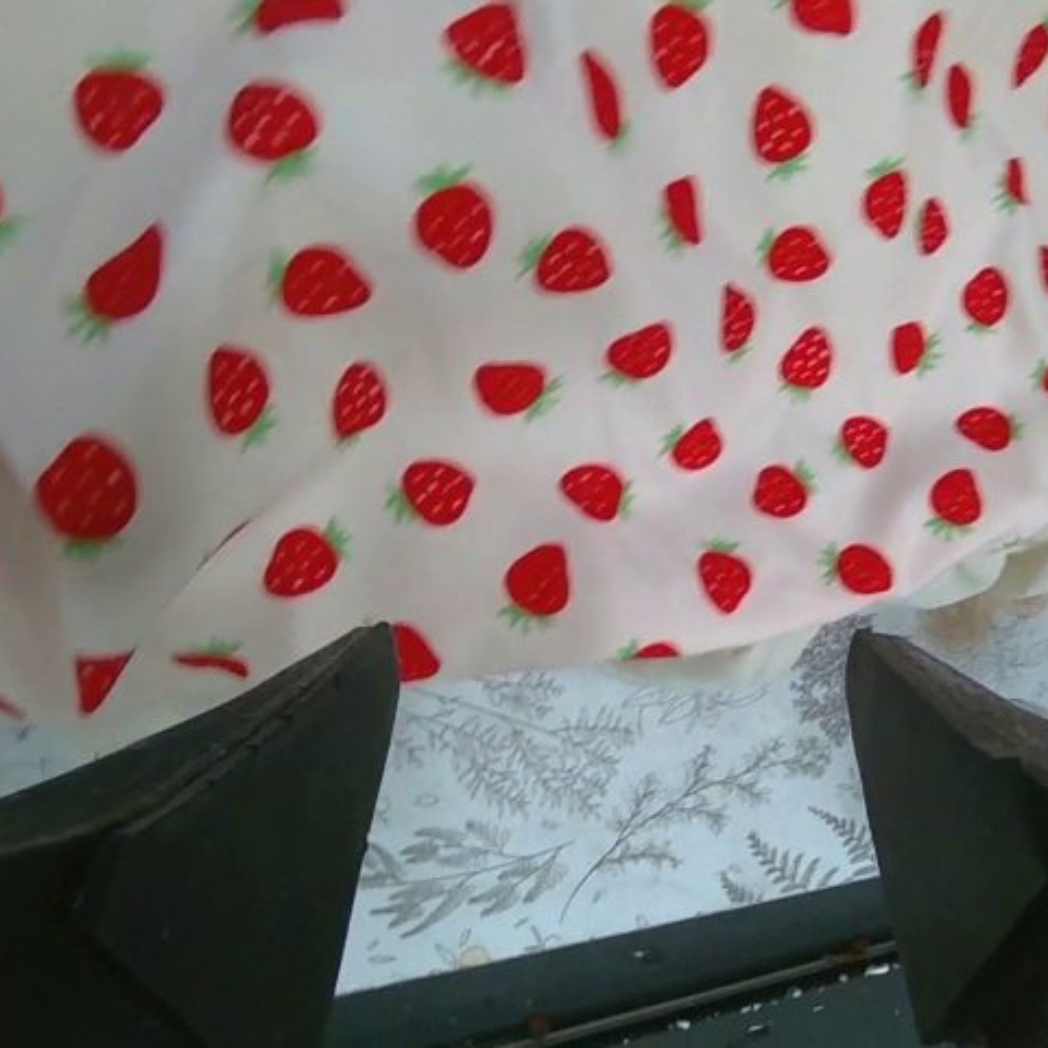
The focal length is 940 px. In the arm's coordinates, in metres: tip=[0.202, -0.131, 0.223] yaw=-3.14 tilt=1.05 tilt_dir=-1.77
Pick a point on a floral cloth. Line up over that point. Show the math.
Floral cloth: at (566, 332)
Spot straight below the gripper: (523, 656)
Error right in the image ≈ 0.003 m
Error up in the image ≈ 0.071 m
Image right, in the arm's axes = (cos(yaw), sin(yaw)) = (cos(-3.14), sin(-3.14)) = (-1.000, -0.002)
Image up, in the arm's axes = (-sin(yaw), cos(yaw)) = (0.002, -1.000)
Move = error right × image right + error up × image up = 0.003 × (-1.000, -0.002) + 0.071 × (0.002, -1.000) = (-0.003, -0.071) m
New position = tip + move = (0.202, -0.131) + (-0.003, -0.071) = (0.199, -0.202) m
Length of the move = √((-0.003)² + (-0.071)²) = 0.071 m
Lined up before moving (within 0.02 m)? 0.071 ≥ 0.02, so no
